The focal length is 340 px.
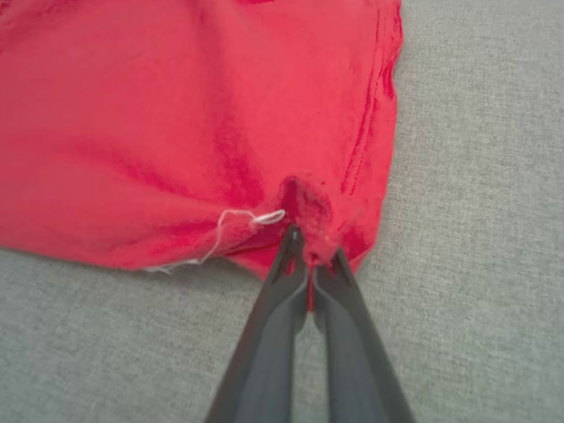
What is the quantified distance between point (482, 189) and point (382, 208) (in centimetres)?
4.4

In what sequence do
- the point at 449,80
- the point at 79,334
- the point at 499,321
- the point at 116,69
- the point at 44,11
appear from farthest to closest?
the point at 44,11 > the point at 116,69 > the point at 449,80 > the point at 79,334 > the point at 499,321

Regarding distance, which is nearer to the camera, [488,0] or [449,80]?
[449,80]

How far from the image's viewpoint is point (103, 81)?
205 mm

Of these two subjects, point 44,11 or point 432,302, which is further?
point 44,11

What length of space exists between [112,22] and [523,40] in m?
0.279

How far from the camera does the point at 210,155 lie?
157 mm

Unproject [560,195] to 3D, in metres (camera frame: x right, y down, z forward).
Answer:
(0.118, -0.007, 0.135)

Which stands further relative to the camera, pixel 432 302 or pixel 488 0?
pixel 488 0

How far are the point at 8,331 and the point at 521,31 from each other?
1.038 ft

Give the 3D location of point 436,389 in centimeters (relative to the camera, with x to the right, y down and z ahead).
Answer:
(5.1, 5.9, 11.0)

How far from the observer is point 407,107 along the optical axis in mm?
171

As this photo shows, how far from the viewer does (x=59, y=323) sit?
5.66 inches

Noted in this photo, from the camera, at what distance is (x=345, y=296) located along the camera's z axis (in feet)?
0.245

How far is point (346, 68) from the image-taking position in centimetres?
17.7

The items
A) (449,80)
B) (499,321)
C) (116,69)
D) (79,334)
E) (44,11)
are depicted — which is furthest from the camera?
(44,11)

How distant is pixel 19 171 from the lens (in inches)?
6.93

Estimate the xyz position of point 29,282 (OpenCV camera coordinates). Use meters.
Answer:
(-0.114, 0.032, 0.155)

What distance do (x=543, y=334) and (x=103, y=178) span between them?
192 millimetres

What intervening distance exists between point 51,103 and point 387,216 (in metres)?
0.204

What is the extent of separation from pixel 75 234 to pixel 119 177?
32 millimetres

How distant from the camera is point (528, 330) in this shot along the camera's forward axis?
113 millimetres

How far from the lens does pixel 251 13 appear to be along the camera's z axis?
218mm
